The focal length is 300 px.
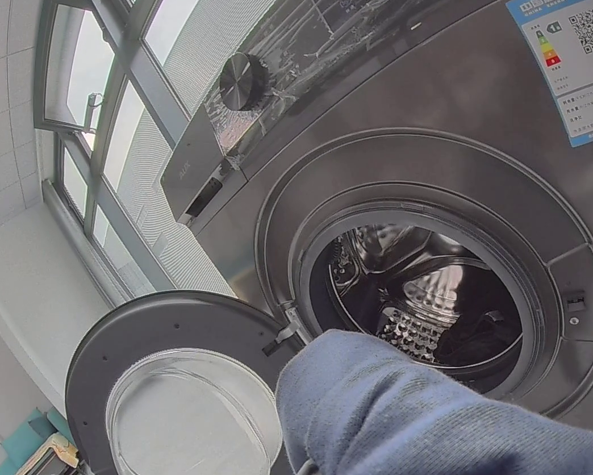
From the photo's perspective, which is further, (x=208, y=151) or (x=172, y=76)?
(x=172, y=76)

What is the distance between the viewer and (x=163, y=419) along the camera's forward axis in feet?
1.26

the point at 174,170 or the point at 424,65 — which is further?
the point at 174,170

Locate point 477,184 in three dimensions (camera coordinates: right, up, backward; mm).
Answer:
(145, 49, -216)

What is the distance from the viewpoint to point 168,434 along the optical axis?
15.10 inches

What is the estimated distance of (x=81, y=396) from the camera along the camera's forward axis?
1.222 ft

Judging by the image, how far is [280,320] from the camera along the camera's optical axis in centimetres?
48.2

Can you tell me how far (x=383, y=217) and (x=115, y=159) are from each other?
2610 millimetres

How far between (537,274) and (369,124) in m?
0.20

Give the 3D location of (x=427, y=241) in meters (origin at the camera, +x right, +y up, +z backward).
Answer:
(0.261, -0.002, -0.558)

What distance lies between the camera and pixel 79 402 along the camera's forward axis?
1.217 ft

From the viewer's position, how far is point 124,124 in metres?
1.93

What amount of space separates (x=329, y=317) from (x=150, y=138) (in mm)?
1844

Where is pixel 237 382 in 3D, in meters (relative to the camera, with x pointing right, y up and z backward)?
(-0.093, -0.211, -0.405)

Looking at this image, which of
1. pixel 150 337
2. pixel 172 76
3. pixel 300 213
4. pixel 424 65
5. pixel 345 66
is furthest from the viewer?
pixel 172 76

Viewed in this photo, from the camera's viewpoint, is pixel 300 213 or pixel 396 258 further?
pixel 396 258

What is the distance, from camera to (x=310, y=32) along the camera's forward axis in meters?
0.23

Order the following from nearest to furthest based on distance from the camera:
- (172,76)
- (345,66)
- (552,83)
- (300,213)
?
(552,83), (345,66), (300,213), (172,76)

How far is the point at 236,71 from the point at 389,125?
162 mm

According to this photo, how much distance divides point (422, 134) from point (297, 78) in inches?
4.70

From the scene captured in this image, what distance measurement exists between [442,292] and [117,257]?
3.51 meters

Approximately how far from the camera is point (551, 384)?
224mm

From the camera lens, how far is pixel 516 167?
0.613 feet
